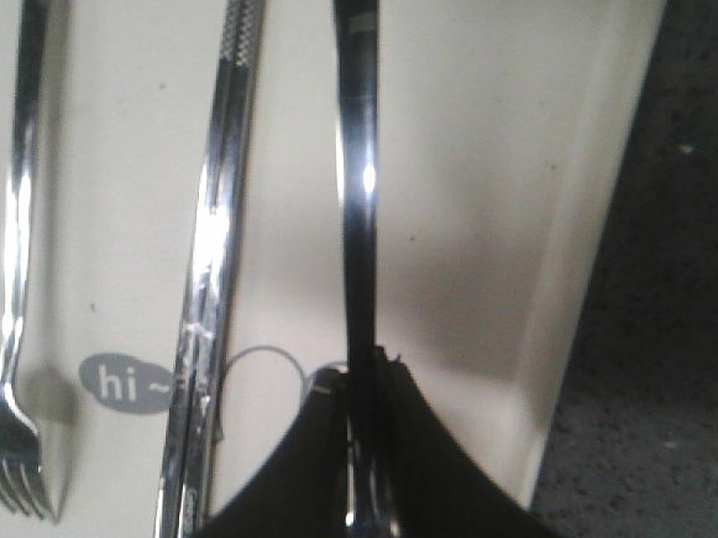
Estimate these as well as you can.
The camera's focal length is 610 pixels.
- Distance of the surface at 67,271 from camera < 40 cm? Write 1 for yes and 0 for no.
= 1
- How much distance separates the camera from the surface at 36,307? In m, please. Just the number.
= 0.178
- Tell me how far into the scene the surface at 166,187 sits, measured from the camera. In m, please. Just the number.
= 0.164
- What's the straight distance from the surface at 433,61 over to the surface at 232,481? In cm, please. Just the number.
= 13.1
